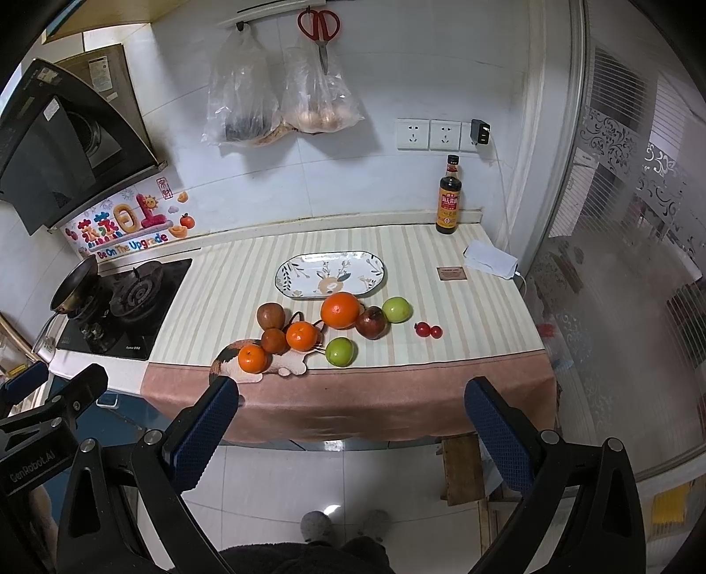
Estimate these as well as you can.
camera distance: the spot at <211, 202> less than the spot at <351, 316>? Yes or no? No.
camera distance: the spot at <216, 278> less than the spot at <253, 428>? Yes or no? No.
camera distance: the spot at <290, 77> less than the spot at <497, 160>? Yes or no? Yes.
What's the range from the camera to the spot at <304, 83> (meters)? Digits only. 0.435
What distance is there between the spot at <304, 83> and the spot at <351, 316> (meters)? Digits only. 0.516
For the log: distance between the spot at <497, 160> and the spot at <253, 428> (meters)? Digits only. 0.980
